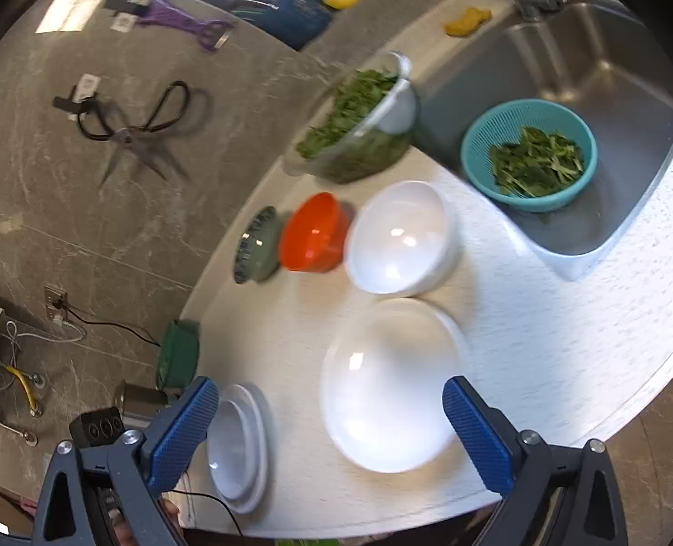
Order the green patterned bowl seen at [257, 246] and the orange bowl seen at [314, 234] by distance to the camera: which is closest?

The orange bowl

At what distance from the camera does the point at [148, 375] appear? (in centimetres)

Approx. 79.6 cm

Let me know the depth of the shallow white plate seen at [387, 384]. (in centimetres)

Approx. 24.1 cm

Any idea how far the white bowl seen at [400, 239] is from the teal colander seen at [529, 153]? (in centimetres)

Approx. 36.2 cm

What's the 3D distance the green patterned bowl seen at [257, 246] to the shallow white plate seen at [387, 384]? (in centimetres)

Approx. 38.0 cm

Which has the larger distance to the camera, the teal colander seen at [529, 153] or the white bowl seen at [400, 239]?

The teal colander

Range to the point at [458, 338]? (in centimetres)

Approx. 20.8 cm

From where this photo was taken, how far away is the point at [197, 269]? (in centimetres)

Approx. 63.4 cm

